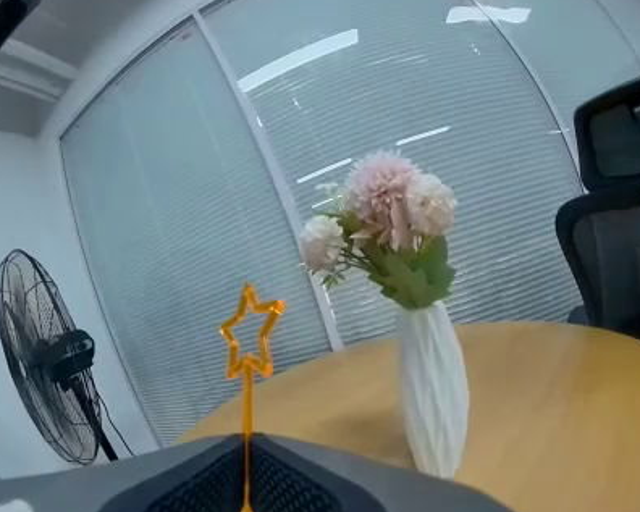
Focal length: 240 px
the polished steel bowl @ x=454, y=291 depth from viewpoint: no polished steel bowl visible
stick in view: yes
